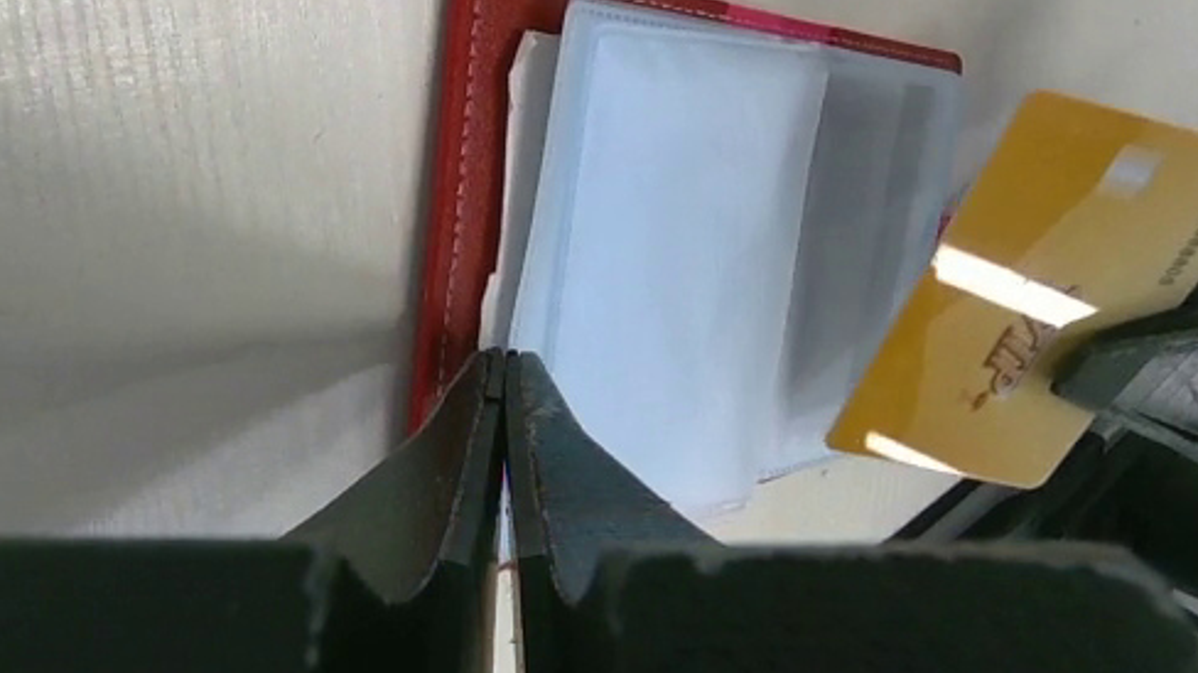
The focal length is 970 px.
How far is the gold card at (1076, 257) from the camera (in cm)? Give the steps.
True size ≈ 8.0 cm
Endpoints: (946, 470), (1160, 123)
Size in the image = √((1160 - 946)² + (470 - 123)²) = 408 px
Distance = focal length × true size / size in the image = 970 × 8.0 / 408 = 19.0 cm
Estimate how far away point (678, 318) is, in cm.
17.7
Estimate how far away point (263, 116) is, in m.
0.12
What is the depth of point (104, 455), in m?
0.12
